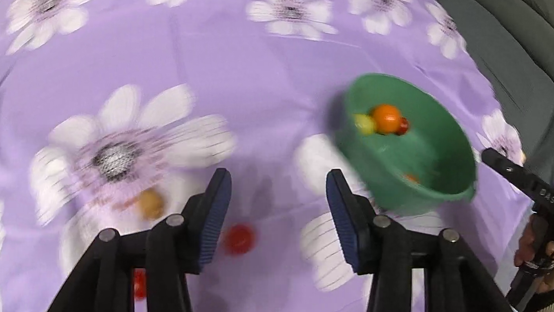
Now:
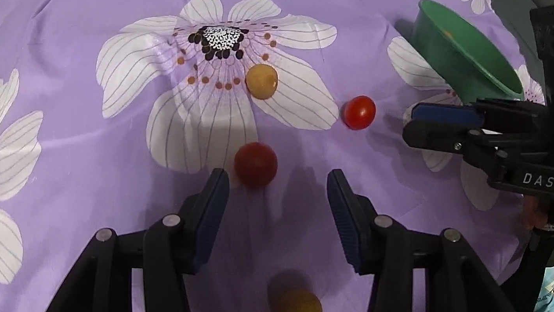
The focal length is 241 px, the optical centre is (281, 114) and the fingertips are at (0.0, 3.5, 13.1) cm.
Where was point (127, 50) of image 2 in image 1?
[47, 170]
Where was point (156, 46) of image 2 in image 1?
[67, 170]
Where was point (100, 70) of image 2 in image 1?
[33, 181]
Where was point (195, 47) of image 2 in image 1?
[96, 169]
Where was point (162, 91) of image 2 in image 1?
[70, 216]
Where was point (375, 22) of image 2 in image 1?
[294, 116]
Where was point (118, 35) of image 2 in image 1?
[44, 150]
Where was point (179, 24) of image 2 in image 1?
[90, 137]
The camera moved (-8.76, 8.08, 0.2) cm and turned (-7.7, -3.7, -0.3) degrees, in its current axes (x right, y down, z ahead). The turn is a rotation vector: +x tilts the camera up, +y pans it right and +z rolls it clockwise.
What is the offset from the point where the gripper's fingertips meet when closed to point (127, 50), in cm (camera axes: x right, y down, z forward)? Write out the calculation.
Match in image 1: (47, 170)
Lens distortion: too large to triangulate
Depth by eye ≈ 15.1 cm
Right of the camera ≈ -11.7 cm
Down from the camera ≈ -4.9 cm
Offset = (right, down, depth) − fingertips = (-11.7, -4.9, 15.1) − (0.0, 3.5, 13.1) = (-11.7, -8.4, 2.0) cm
Between the fingers? no
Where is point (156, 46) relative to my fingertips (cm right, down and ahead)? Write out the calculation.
Match in image 1: (67, 170)
Lens distortion: too large to triangulate
Depth by eye ≈ 16.2 cm
Right of the camera ≈ -9.7 cm
Down from the camera ≈ -5.2 cm
Offset = (right, down, depth) − fingertips = (-9.7, -5.2, 16.2) − (0.0, 3.5, 13.1) = (-9.7, -8.7, 3.1) cm
Between the fingers? no
